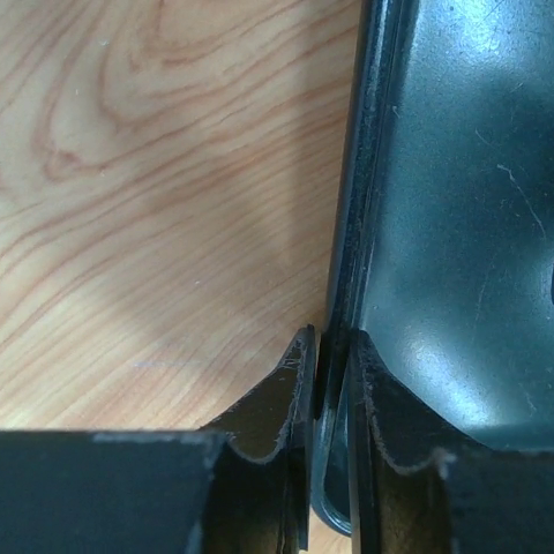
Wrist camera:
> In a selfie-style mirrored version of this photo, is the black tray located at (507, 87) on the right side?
no
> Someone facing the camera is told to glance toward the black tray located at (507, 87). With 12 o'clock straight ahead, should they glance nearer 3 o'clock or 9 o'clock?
9 o'clock
